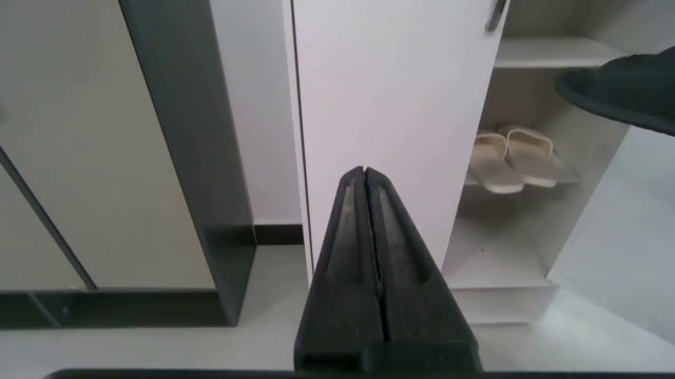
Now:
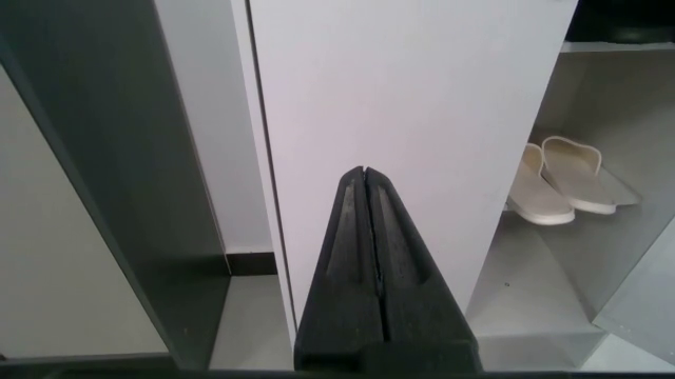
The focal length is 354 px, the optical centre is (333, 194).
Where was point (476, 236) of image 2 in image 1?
[448, 200]
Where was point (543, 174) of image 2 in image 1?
[507, 158]
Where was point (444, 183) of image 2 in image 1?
[423, 159]
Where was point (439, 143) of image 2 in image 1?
[418, 130]
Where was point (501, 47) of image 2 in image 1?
[456, 67]
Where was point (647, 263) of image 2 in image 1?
[580, 226]
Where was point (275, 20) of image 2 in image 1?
[311, 49]
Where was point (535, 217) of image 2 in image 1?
[493, 188]
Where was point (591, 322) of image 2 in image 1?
[545, 278]
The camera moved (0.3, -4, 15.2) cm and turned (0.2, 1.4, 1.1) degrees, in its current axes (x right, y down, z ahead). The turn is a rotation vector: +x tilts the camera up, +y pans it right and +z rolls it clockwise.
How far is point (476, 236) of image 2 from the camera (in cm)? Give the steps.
Same point in image 1: (448, 200)
Lens distortion: small
With the camera's turn undone = (448, 200) rotated by (-0.2, -1.4, -1.1) degrees = (439, 199)
Disparity in x = 439 - 476 = -37 px
Pixels from centre = 439 - 333 = 106 px
Depth = (focal length × move right - pixels from centre × move ahead) / disparity = (354 × 0.3 - 106 × 15.2) / (-37) = (106.2 - 1611.2) / (-37) = -1505 / (-37) = 40.7 cm
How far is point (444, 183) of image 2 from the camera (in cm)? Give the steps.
Same point in image 1: (423, 159)
Lens distortion: small
With the camera's turn undone = (423, 159) rotated by (-0.2, -1.4, -1.1) degrees = (413, 159)
Disparity in x = 413 - 444 = -31 px
Pixels from centre = 413 - 333 = 80 px
Depth = (focal length × move right - pixels from centre × move ahead) / disparity = (354 × 0.3 - 80 × 15.2) / (-31) = (106.2 - 1216) / (-31) = -1109.8 / (-31) = 35.8 cm
